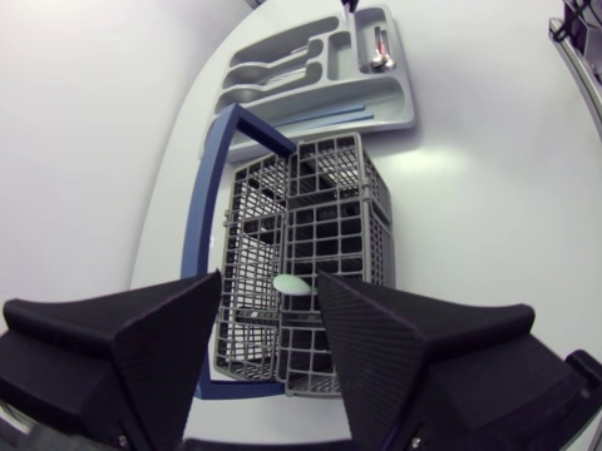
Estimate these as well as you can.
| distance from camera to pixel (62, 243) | 43.9 centimetres |
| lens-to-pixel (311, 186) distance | 25.3 centimetres |
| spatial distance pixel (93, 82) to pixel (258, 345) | 68.4 centimetres |
